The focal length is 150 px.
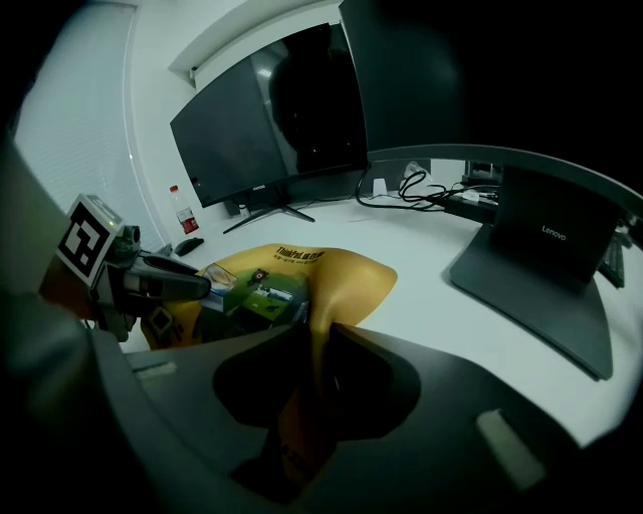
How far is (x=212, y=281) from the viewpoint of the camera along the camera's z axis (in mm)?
190

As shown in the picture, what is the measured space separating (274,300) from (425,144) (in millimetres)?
246

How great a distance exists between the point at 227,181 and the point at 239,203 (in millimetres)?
150

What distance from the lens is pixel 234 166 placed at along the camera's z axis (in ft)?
1.225

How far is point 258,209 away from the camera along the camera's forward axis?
22.59 inches

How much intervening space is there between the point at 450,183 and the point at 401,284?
38.9 cm

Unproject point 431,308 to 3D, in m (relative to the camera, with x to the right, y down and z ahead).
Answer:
(0.095, 0.050, 0.110)

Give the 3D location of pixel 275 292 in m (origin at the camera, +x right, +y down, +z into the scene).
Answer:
(-0.053, 0.048, 0.169)

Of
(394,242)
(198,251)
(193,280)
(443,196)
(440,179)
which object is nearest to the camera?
(193,280)

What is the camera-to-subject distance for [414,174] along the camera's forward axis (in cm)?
30.1

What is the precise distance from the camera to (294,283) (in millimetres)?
172

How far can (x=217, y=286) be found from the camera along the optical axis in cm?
18.9

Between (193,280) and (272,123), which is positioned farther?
(272,123)

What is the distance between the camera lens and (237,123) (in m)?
0.295

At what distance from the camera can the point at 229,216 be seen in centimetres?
64.2

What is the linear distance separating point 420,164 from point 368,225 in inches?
10.56

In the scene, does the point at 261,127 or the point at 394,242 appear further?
the point at 261,127

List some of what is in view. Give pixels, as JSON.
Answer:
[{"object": "grey laptop stand", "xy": [538, 272]}]
